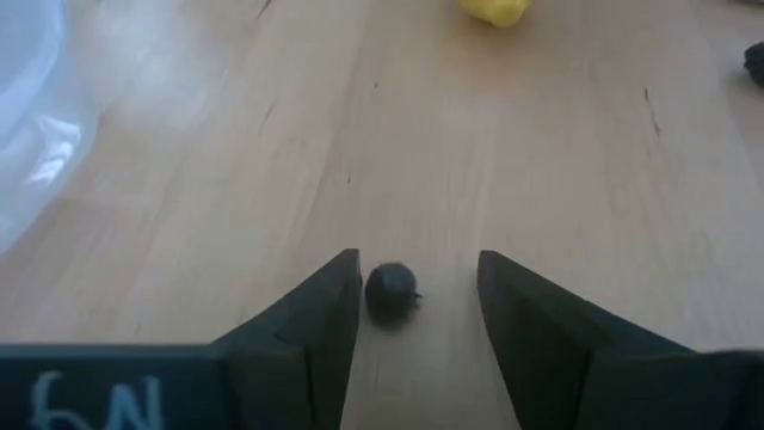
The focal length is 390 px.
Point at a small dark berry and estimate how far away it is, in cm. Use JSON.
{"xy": [390, 290], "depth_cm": 10.3}
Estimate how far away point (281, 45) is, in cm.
17.1
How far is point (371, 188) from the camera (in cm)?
12.9
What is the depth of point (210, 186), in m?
0.133
